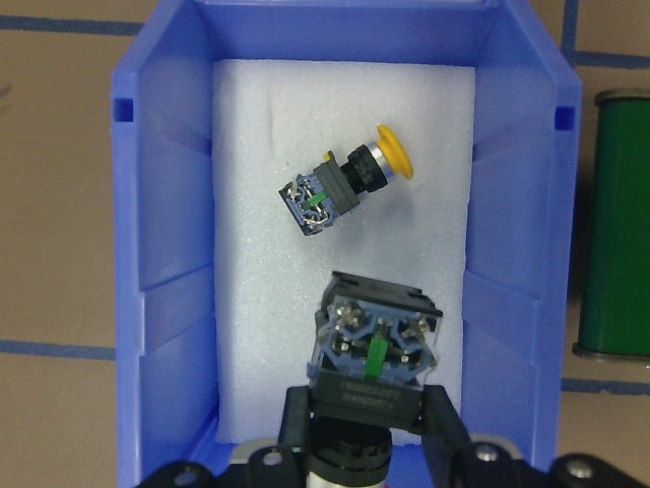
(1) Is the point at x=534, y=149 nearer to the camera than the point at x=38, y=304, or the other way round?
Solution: The point at x=534, y=149 is closer to the camera.
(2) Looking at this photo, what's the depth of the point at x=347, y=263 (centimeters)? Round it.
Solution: 31 cm, roughly.
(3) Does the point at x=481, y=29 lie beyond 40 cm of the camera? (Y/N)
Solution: N
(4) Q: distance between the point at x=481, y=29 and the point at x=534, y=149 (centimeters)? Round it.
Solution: I'd say 10 cm.
